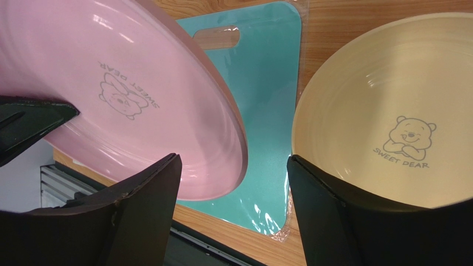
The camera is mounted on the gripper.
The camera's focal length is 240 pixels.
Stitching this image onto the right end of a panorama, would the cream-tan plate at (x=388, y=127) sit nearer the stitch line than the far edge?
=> no
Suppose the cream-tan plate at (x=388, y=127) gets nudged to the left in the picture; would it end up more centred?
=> yes
